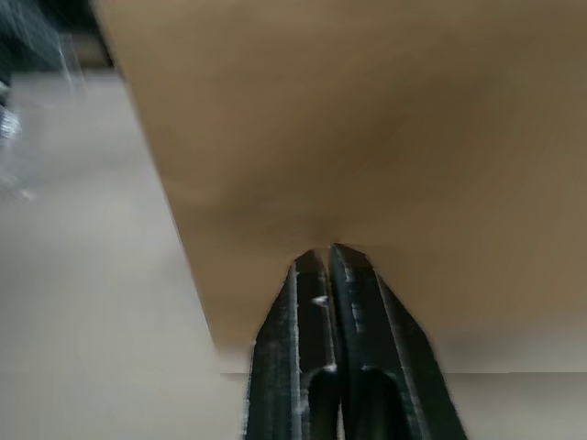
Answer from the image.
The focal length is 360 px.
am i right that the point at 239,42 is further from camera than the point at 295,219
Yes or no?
no

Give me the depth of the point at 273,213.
0.090 metres

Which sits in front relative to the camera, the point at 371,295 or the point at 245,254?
the point at 371,295

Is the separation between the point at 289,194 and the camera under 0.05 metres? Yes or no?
no

